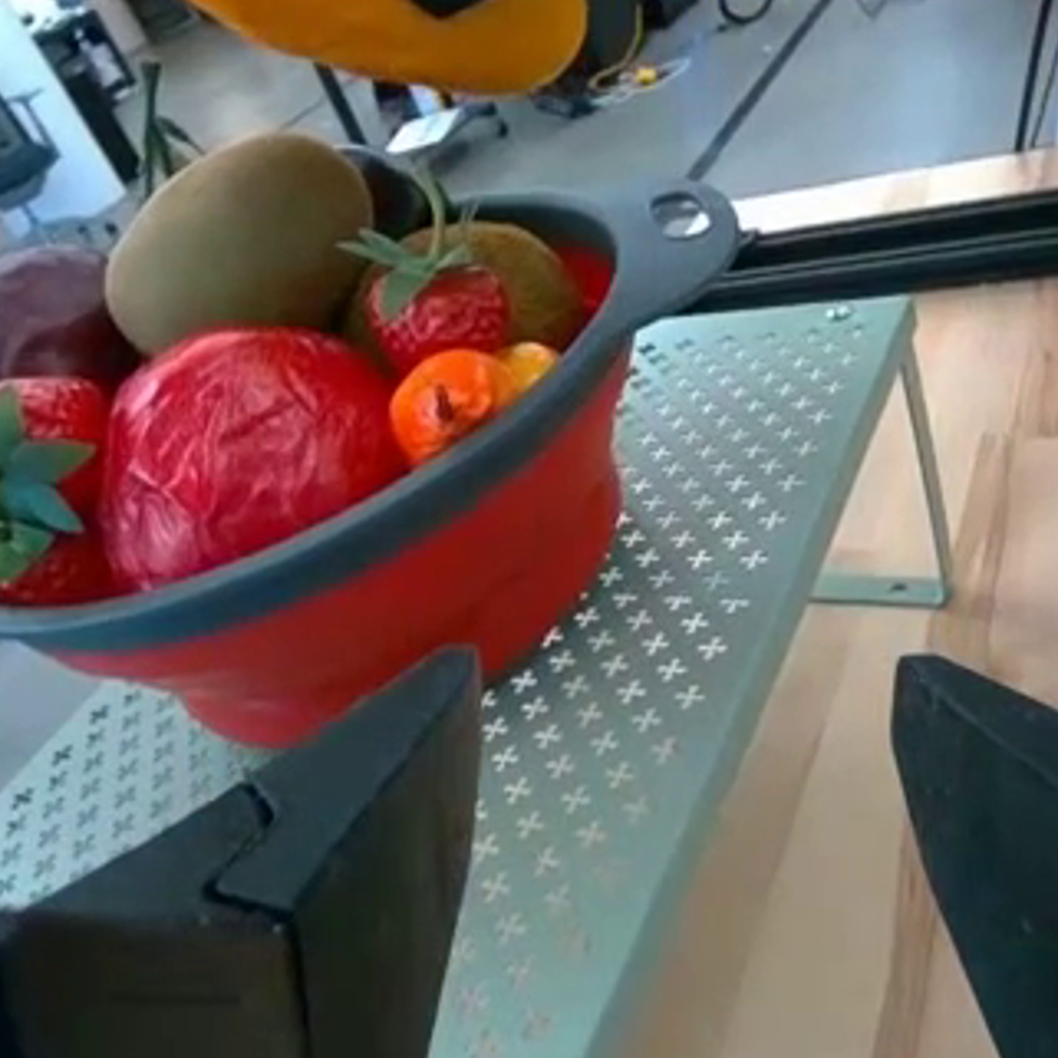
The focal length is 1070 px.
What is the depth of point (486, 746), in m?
0.256
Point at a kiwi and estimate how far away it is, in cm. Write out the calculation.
Location: (229, 262)
Opposite edges: (111, 259), (369, 220)
Size in the image = √((369 - 111)² + (259 - 220)²) = 261 px
Actual size ≈ 6.1 cm
Depth = focal length × actual size / size in the image = 1070 × 6.1 / 261 = 25.0 cm
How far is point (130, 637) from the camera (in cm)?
21.0
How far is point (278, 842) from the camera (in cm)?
6.6
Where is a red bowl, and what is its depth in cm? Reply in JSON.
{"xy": [456, 565], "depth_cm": 23.0}
